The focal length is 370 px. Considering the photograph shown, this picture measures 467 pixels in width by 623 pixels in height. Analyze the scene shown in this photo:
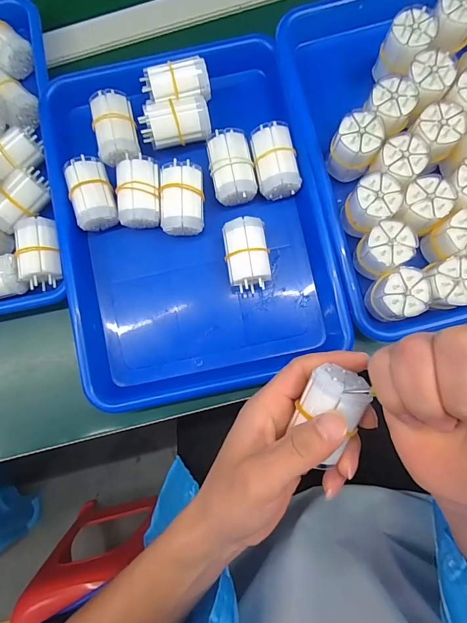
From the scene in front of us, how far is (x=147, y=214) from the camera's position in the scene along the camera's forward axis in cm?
34.1

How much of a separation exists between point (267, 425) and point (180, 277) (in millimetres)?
184

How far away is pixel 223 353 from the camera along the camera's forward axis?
0.358m

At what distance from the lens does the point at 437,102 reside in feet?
1.008

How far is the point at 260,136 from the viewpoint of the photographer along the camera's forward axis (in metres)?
0.344

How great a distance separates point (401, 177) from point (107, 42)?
361 millimetres

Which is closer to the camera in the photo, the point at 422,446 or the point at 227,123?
the point at 422,446

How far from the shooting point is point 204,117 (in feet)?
1.136

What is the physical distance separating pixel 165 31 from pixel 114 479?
1076mm

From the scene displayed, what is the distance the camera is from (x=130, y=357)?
1.187ft

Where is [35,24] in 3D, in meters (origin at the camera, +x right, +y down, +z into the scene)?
(-0.205, -0.296, 0.384)

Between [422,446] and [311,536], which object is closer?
[422,446]

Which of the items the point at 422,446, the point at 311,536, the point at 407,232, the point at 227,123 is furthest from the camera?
the point at 227,123

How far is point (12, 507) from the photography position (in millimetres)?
1003

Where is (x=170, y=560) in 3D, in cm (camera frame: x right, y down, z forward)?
(-4.3, 17.0, 25.3)

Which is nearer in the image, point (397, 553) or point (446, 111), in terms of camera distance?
point (446, 111)

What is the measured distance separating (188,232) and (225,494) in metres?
0.229

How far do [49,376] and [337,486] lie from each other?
0.287 m

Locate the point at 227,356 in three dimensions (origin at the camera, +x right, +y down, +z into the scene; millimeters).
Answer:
(-5, 43, 359)

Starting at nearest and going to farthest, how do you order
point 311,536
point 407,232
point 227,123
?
point 407,232
point 311,536
point 227,123

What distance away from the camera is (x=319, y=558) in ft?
1.084

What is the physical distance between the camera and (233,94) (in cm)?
39.5

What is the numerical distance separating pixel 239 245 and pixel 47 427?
0.252 metres
